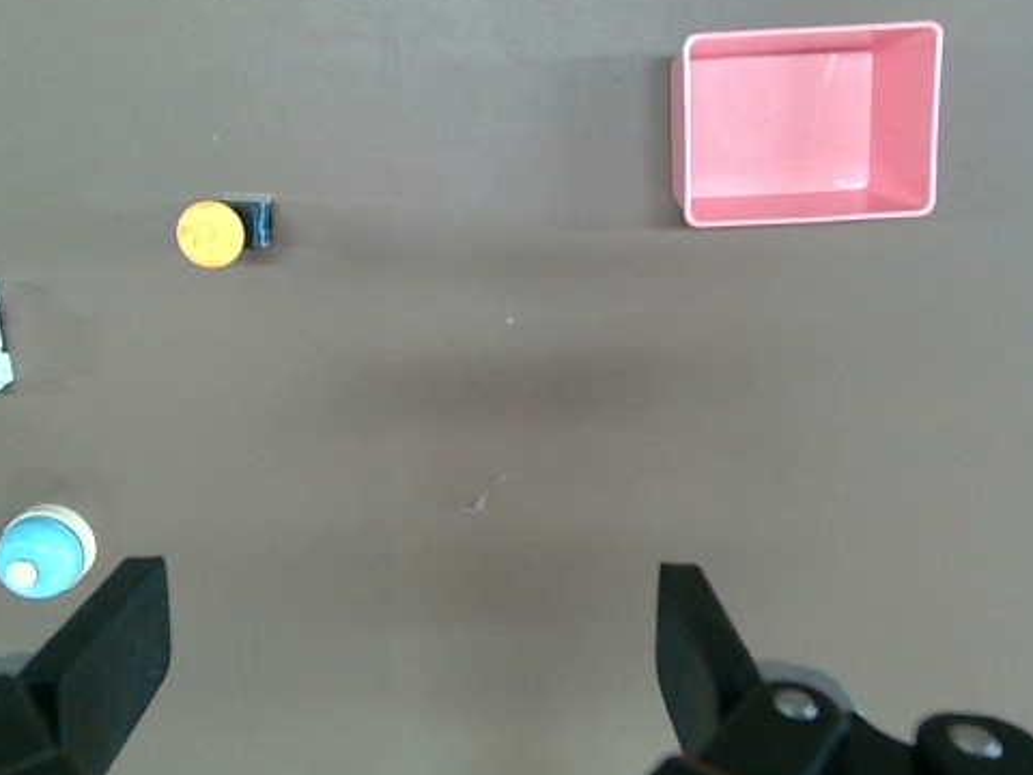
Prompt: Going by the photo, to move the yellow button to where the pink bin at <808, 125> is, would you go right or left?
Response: right

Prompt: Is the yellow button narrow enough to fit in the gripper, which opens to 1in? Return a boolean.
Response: false

